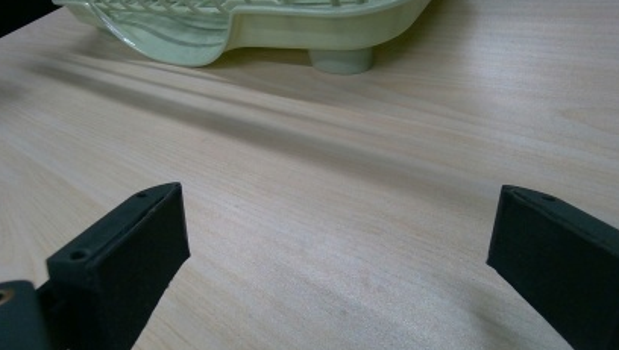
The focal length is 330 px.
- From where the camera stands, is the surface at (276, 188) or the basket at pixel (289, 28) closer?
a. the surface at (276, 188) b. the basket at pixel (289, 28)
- a.
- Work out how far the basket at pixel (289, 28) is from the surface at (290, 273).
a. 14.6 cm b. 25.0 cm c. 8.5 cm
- a.
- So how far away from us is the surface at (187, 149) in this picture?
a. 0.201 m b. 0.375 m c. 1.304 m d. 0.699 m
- a.
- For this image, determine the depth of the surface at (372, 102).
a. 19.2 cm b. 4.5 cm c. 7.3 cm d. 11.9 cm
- a.
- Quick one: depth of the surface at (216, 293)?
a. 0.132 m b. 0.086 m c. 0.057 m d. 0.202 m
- a.
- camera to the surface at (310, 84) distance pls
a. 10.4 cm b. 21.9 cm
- b.
